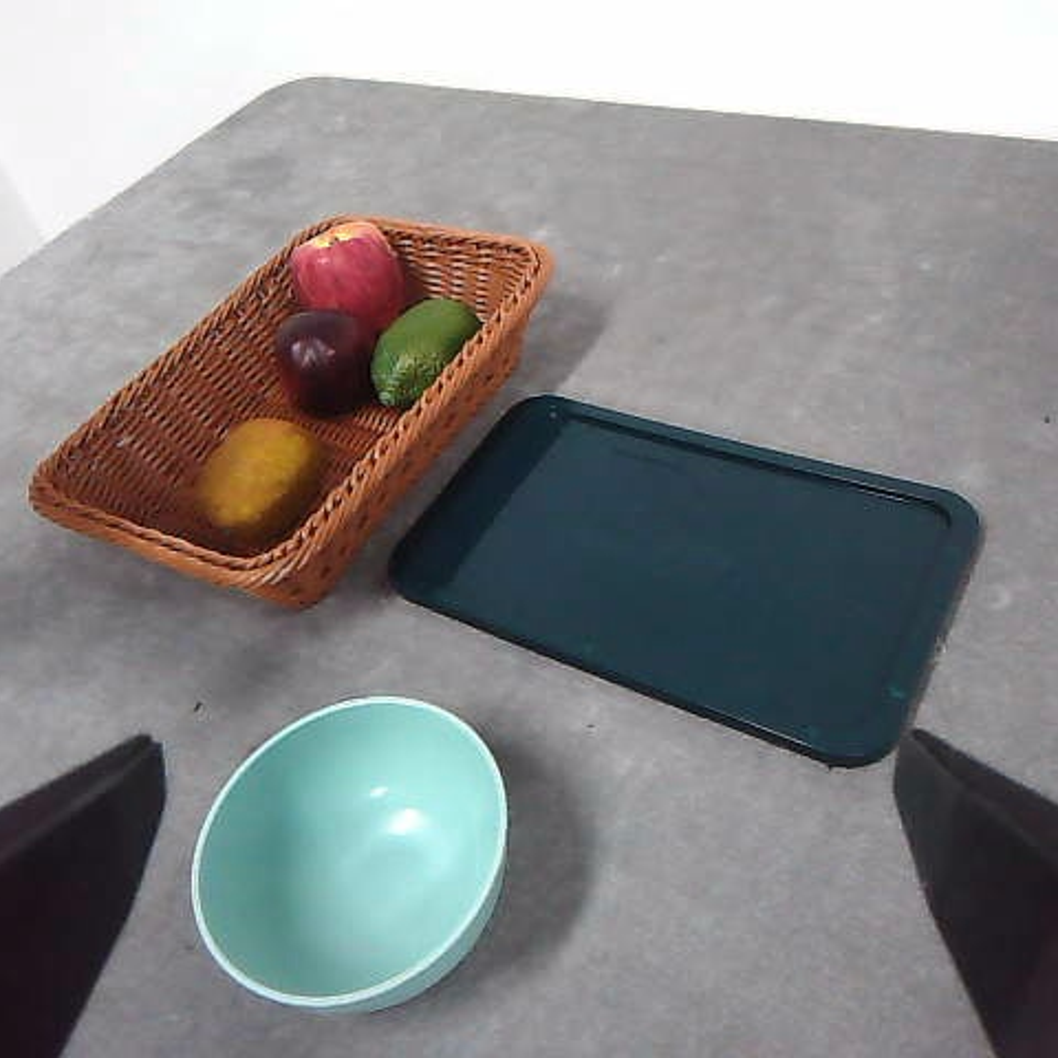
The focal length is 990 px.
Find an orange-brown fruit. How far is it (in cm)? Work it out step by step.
Pixel: (258, 481)
Edge pixels: (220, 529), (305, 425)
Size in the image = √((305 − 220)² + (529 − 425)²) = 134 px
True size ≈ 7.3 cm
Depth = focal length × true size / size in the image = 990 × 7.3 / 134 = 53.9 cm
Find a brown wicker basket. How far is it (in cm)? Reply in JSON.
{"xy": [137, 452], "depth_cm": 58.2}
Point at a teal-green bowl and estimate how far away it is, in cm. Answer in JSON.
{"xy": [351, 854], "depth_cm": 41.6}
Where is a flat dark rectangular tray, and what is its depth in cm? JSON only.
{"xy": [688, 574], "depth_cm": 48.8}
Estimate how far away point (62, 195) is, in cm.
137.7
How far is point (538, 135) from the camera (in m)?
0.84
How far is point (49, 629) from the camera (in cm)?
54.6
